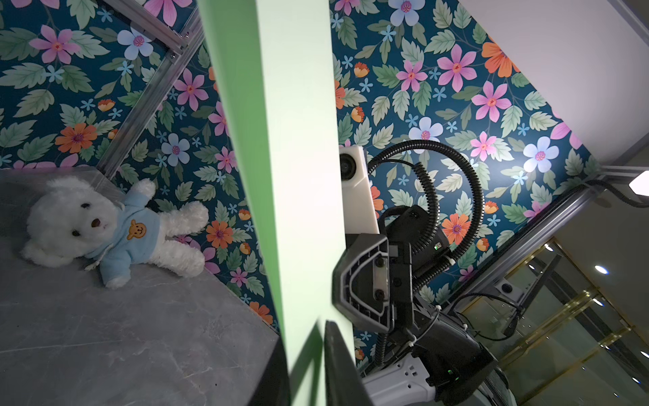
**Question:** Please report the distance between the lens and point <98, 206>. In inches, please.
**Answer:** Close to 16.5 in.

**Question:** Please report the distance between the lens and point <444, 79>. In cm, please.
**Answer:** Somewhere near 57.9 cm.

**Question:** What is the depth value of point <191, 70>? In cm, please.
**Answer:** Somewhere near 62.5 cm.

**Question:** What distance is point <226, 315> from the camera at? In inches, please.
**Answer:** Roughly 24.1 in from the viewpoint.

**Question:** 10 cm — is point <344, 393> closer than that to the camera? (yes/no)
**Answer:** Yes

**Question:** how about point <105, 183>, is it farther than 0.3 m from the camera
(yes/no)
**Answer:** Yes

